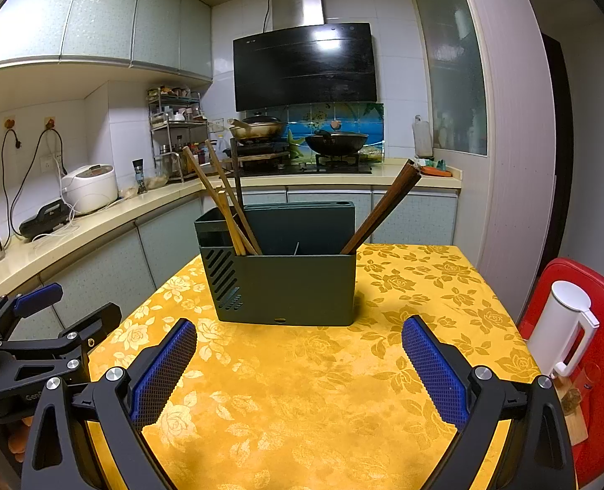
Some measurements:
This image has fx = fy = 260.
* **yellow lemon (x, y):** not in this picture
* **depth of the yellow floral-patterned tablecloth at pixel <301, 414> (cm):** 22.4
